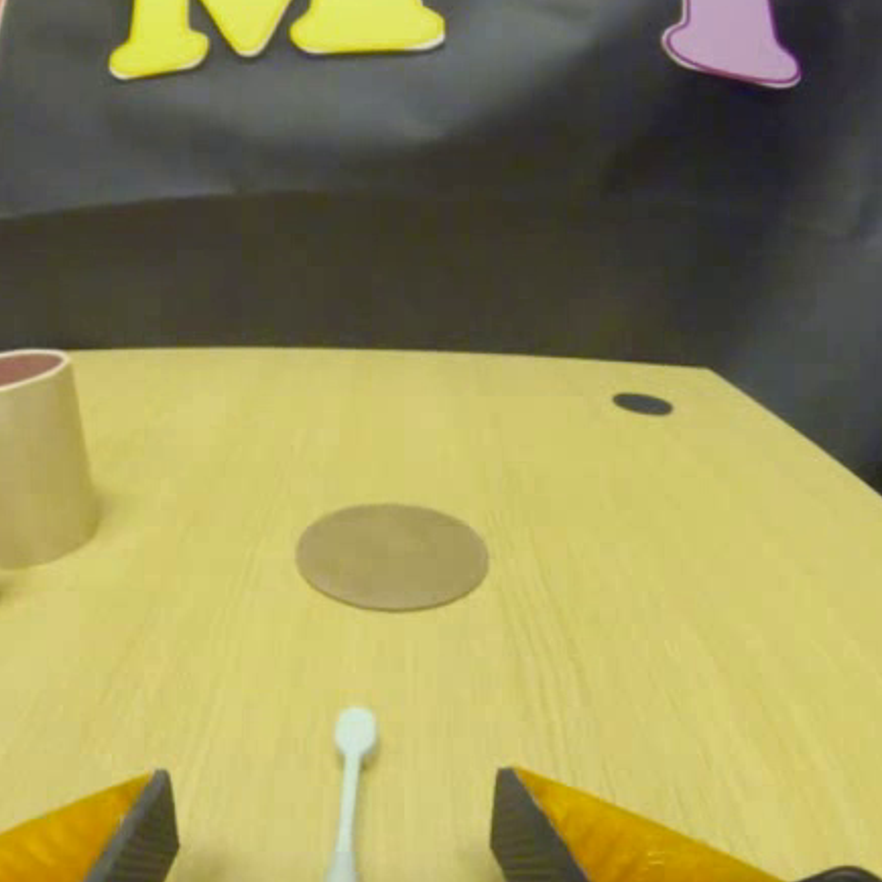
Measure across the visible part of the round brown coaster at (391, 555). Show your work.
Actual size ≈ 9.3 cm
Edge pixels: (295, 557), (488, 557)
Apparent size = 488 - 295 = 193 px
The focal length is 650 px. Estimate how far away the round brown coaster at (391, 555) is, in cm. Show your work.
Depth = focal length × actual size / apparent size = 650 × 9.3 / 193 = 31.3 cm
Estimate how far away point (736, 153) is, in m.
0.478
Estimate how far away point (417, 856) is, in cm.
16.2
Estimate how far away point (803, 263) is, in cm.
52.7
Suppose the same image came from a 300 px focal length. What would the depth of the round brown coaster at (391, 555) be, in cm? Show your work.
Depth = focal length × actual size / apparent size = 300 × 9.3 / 193 = 14.5 cm
